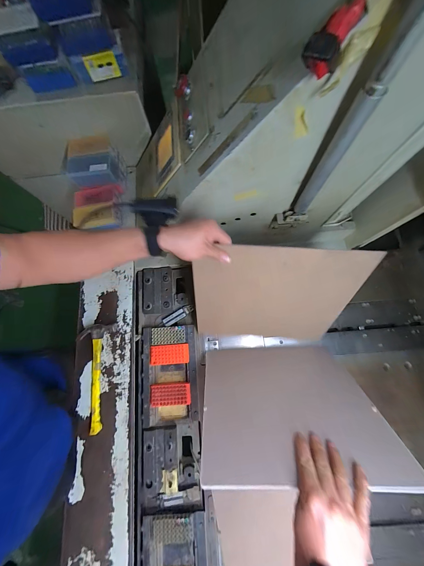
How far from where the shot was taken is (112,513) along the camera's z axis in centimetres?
48.4

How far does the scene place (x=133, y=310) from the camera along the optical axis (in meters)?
0.590

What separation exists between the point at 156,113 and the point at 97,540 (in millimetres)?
1360

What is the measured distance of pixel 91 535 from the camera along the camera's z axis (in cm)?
47.9

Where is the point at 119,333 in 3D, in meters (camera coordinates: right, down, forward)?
(-0.265, 0.144, 0.577)

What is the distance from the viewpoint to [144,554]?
0.501 m

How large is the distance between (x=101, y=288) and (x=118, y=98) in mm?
508

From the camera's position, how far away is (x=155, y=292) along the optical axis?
666 millimetres

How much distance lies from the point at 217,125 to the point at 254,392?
63.4 cm

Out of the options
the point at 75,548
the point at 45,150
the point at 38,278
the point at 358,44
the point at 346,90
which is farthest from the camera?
the point at 45,150

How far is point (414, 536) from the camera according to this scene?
1.645 feet

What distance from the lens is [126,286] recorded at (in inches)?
23.81

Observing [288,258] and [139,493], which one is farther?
[139,493]

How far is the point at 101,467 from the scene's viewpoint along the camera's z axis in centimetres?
50.9

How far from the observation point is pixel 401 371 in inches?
23.29

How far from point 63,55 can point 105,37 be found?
105mm

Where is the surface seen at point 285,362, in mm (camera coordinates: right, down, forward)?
(217, 234, 592)

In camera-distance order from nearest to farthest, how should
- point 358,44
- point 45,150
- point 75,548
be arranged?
point 358,44 < point 75,548 < point 45,150

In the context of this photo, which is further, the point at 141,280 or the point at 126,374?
the point at 141,280

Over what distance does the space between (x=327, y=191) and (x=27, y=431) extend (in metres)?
0.680

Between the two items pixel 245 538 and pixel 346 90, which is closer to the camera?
pixel 346 90

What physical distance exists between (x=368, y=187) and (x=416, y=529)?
2.779ft

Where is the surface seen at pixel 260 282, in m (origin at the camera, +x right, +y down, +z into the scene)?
(0.106, 0.000, 0.445)
